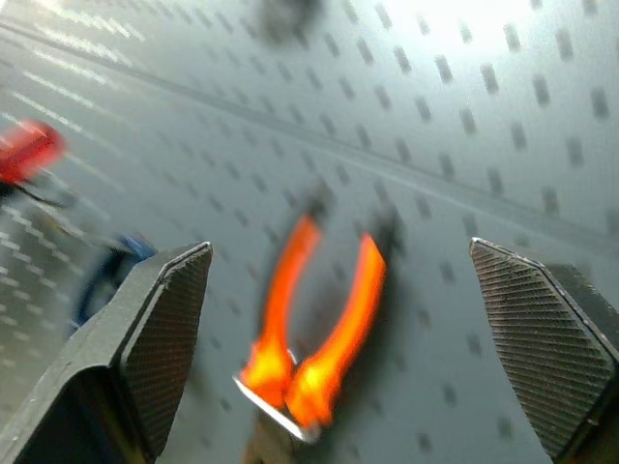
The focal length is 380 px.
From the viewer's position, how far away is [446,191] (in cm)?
19.3

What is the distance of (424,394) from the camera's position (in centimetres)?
17.4

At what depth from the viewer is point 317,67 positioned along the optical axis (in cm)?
24.5

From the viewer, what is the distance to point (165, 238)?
268mm

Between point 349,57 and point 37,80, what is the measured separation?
0.37 meters

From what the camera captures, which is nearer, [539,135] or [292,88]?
[539,135]

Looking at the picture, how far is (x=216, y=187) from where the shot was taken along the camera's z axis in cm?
26.0

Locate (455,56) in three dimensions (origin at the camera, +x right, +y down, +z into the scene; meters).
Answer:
(0.082, -0.096, 0.207)

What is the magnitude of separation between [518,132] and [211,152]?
19.1 centimetres

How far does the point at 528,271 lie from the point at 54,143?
11.28 inches

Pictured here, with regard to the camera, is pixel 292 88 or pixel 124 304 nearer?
pixel 124 304

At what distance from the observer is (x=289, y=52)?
0.26m

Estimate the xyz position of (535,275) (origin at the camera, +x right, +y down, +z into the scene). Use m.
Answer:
(0.047, 0.009, 0.077)

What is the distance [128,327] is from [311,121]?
0.647 ft

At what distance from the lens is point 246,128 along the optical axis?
260mm

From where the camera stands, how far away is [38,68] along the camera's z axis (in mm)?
419

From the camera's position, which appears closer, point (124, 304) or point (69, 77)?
point (124, 304)
